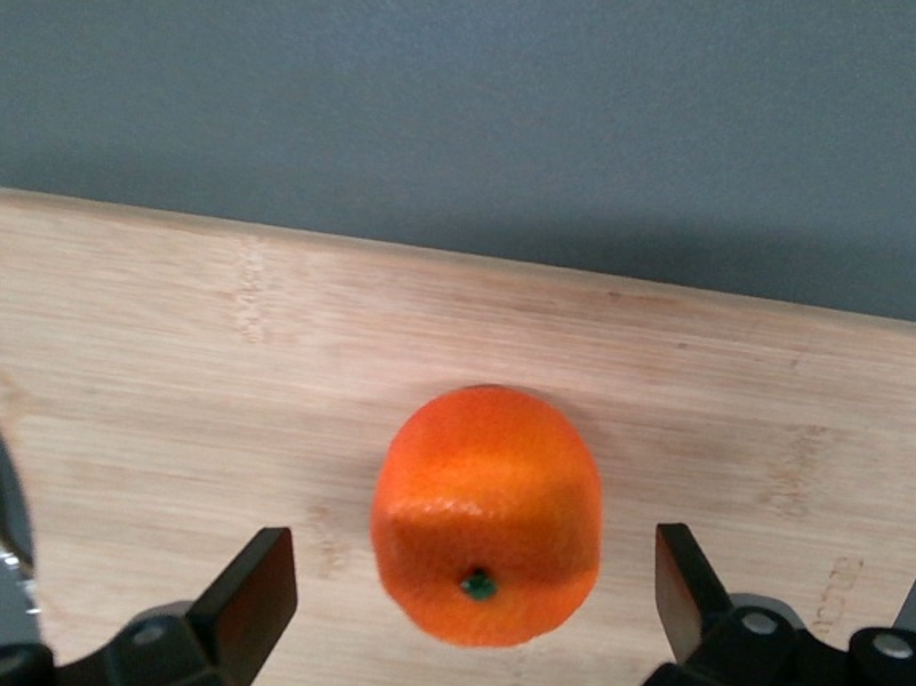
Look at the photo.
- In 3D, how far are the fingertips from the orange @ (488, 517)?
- 1.9 cm.
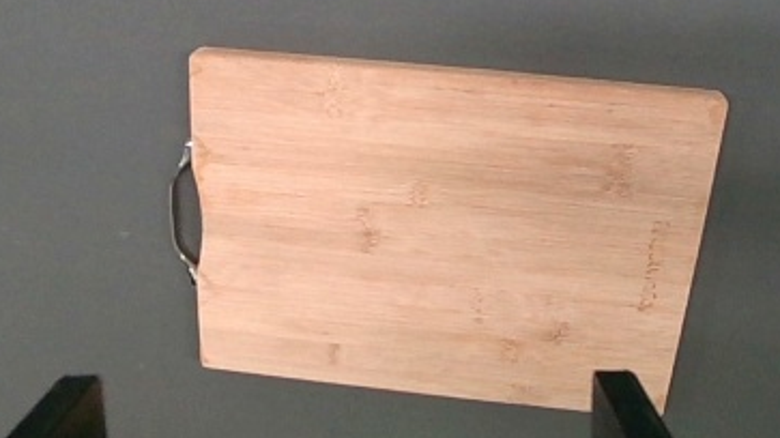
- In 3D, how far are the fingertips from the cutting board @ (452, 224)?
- 37.8 cm.
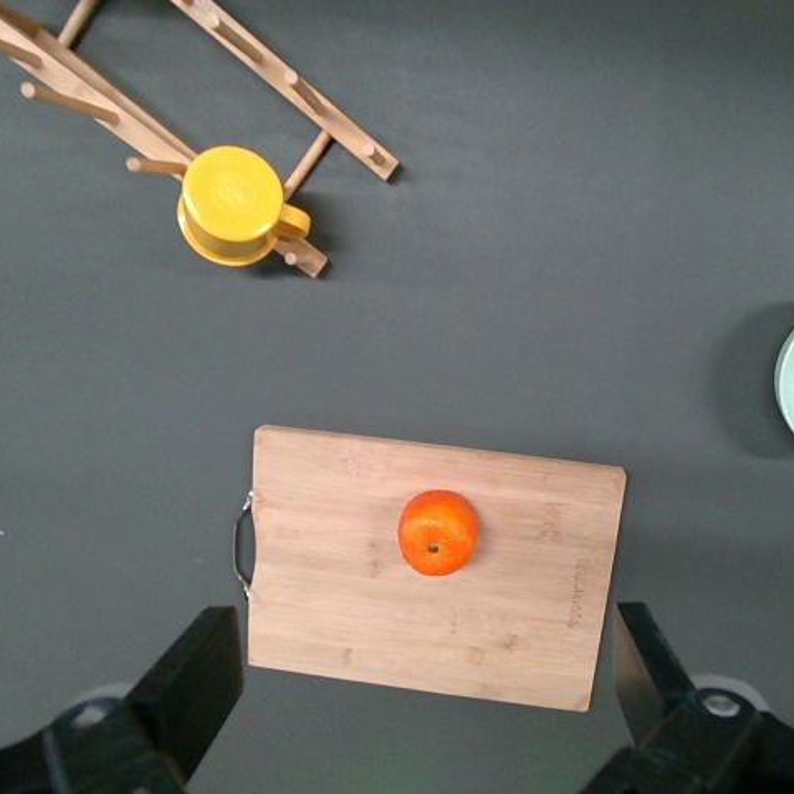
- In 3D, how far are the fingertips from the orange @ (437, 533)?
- 35.5 cm.
